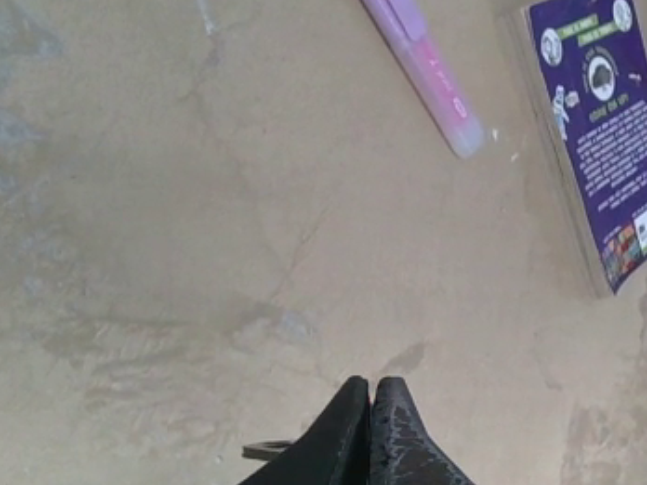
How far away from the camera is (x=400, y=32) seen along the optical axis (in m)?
0.387

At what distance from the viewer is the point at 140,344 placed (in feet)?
1.050

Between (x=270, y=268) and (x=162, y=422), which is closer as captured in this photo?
(x=162, y=422)

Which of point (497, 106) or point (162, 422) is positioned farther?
point (497, 106)

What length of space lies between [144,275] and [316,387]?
4.14 inches

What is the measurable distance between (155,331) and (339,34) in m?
0.178

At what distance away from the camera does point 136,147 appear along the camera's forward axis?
0.322 meters

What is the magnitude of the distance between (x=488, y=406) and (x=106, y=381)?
232 millimetres

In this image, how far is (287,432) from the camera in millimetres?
358

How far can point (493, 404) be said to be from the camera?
43.9 centimetres

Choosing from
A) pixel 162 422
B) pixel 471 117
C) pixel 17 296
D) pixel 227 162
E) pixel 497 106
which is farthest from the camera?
pixel 497 106

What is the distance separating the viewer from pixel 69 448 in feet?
0.993

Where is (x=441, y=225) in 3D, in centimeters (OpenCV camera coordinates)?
(6.9, -1.0, 41.9)

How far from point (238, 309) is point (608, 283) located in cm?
26.0

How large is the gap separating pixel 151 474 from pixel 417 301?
0.552 feet

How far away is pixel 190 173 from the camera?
336 mm

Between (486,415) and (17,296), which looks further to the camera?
(486,415)

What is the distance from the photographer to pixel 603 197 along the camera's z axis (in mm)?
472

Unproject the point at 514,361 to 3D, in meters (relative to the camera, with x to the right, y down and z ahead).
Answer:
(0.122, 0.076, 0.450)

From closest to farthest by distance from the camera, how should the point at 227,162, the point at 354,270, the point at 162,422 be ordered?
the point at 162,422 < the point at 227,162 < the point at 354,270

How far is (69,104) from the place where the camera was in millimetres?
308

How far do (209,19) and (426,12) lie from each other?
0.449ft

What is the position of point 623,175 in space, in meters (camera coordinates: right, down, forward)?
(0.210, -0.047, 0.487)
